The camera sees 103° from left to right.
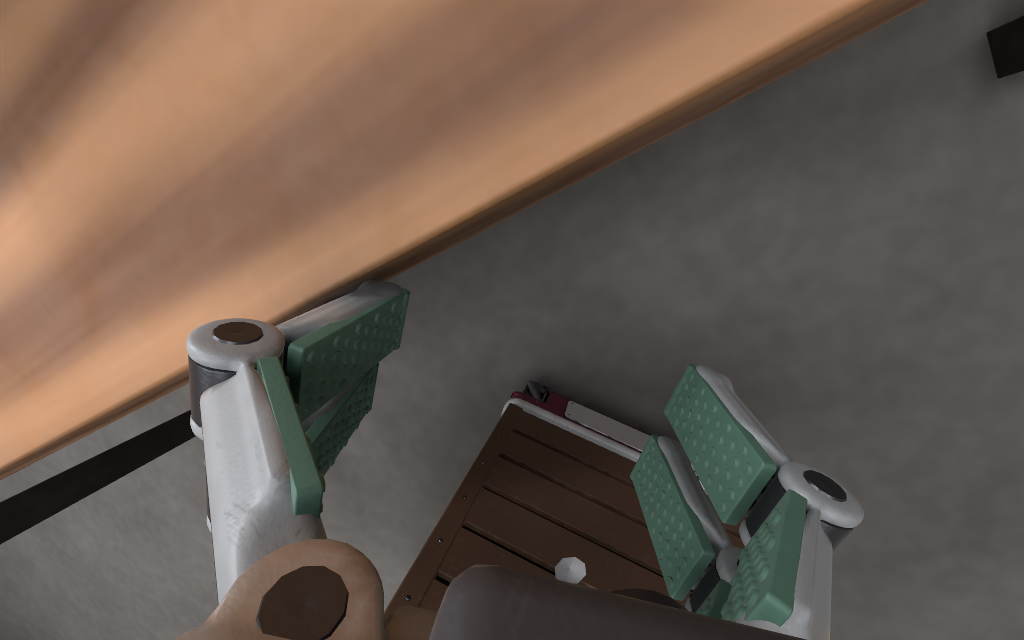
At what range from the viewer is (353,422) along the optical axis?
129mm

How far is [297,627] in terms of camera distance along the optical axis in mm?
39

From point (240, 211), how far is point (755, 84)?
131 millimetres

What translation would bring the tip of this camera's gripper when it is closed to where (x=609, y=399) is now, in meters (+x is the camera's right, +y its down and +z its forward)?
(0.221, 0.157, 0.799)

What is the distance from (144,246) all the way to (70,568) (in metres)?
3.011

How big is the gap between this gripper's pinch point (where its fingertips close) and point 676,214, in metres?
0.757

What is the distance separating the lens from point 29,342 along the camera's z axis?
0.150 m

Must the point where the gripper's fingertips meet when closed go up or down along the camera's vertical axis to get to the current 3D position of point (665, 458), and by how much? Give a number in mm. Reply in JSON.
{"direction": "down", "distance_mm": 20}

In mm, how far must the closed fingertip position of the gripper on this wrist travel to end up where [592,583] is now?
500

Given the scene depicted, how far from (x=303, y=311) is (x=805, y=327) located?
906 millimetres

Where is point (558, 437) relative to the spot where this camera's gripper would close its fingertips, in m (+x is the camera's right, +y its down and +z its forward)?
(0.085, 0.197, 0.636)

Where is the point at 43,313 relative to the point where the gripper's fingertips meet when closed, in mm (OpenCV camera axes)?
(-167, -27, 8)

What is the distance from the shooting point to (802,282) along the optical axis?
0.757 m

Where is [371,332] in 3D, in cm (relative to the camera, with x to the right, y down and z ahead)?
(-3.7, 0.3, 10.8)

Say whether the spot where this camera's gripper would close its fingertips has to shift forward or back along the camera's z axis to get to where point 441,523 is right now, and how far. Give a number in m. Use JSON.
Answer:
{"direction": "forward", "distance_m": 0.388}

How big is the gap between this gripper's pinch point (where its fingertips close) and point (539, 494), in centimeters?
54.8

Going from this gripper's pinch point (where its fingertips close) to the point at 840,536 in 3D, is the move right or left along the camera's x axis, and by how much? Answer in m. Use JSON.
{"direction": "right", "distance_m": 0.064}

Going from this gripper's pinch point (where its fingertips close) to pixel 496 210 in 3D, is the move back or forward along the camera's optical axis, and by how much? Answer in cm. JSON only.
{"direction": "back", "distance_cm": 3.5}

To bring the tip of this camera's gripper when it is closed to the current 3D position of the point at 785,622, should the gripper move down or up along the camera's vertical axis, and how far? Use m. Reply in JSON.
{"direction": "down", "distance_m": 0.019}

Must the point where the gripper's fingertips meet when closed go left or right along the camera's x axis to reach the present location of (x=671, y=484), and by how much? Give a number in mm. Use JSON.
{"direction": "right", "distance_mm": 46}
